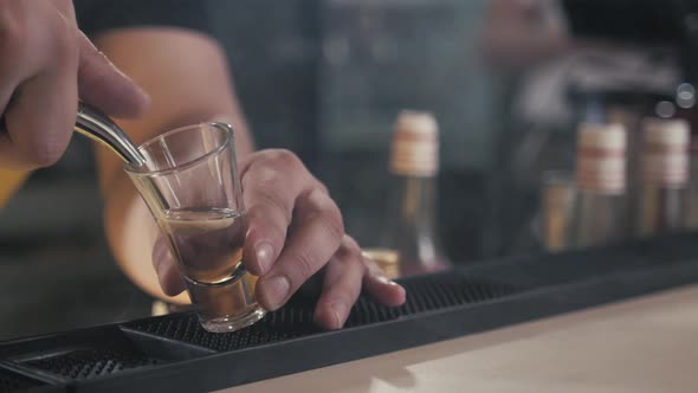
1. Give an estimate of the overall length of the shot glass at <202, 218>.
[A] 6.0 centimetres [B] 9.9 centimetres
[B] 9.9 centimetres
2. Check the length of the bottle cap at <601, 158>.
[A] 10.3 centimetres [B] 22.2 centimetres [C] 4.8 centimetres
[C] 4.8 centimetres
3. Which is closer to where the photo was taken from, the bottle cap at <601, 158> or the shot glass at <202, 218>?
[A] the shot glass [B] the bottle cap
[A] the shot glass
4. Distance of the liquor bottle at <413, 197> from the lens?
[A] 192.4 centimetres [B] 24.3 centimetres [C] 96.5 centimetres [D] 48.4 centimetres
[C] 96.5 centimetres
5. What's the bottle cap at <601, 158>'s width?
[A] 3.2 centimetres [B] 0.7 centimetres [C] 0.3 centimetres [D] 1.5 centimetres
[A] 3.2 centimetres
